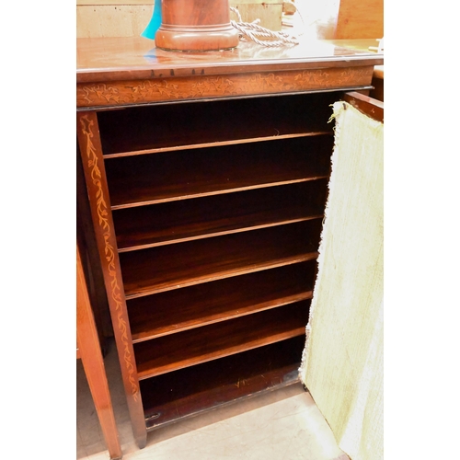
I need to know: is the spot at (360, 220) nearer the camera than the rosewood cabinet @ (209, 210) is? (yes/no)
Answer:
yes
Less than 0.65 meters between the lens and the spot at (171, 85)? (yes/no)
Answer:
no
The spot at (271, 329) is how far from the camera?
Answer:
1.69 meters
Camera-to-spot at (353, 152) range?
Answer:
1.28 meters
